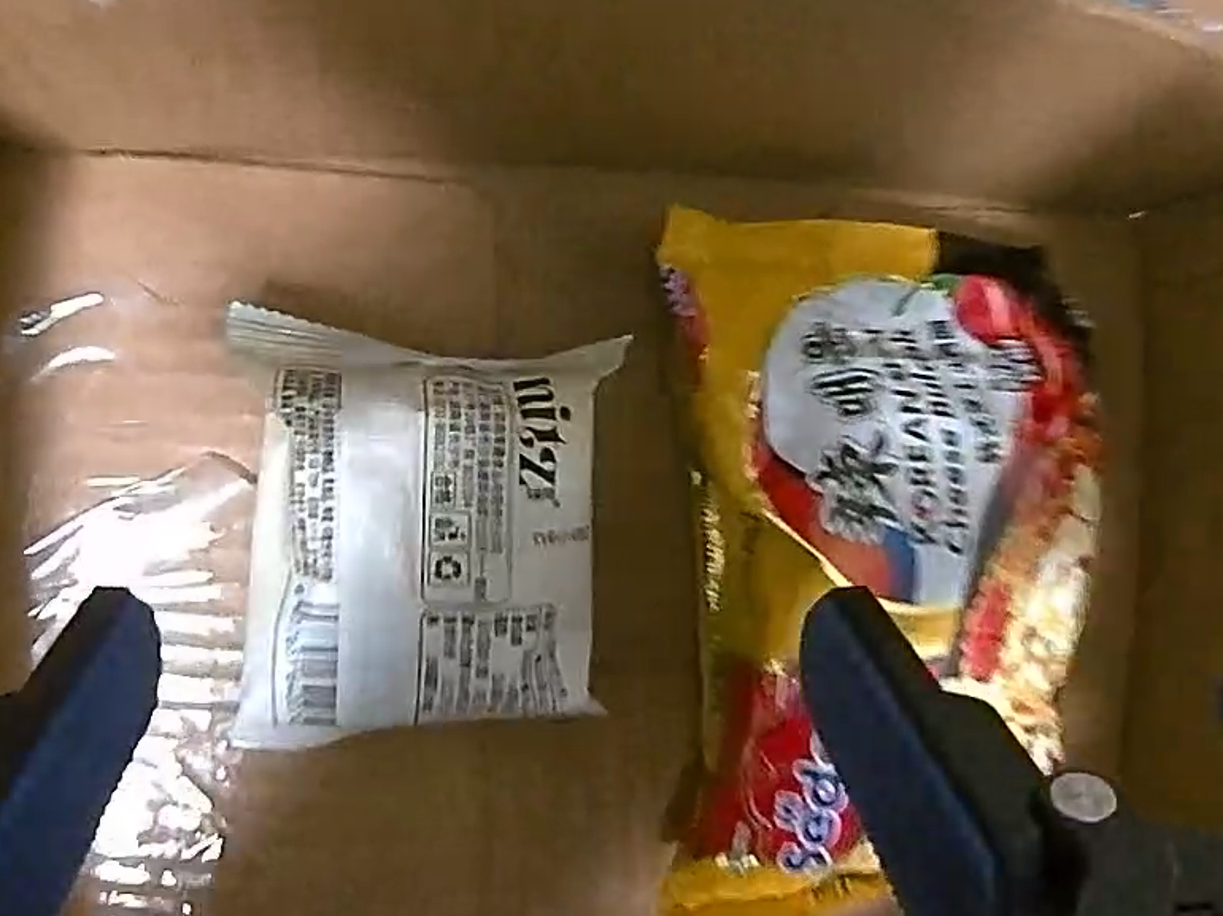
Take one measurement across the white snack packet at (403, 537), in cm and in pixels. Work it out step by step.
Physical size: about 6.8 cm
Endpoints: (254, 525), (590, 552)
Size in pixels = sqrt((590 - 254)^2 + (552 - 525)^2) = 337 px
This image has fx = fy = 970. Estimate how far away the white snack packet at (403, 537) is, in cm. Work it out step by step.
Depth = focal length * physical size / size in pixels = 970 * 6.8 / 337 = 19.6 cm
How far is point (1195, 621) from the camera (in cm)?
20.1
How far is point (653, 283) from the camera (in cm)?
21.1
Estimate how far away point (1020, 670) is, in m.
0.182
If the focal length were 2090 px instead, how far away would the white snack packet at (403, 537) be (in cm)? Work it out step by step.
Depth = focal length * physical size / size in pixels = 2090 * 6.8 / 337 = 42.2 cm
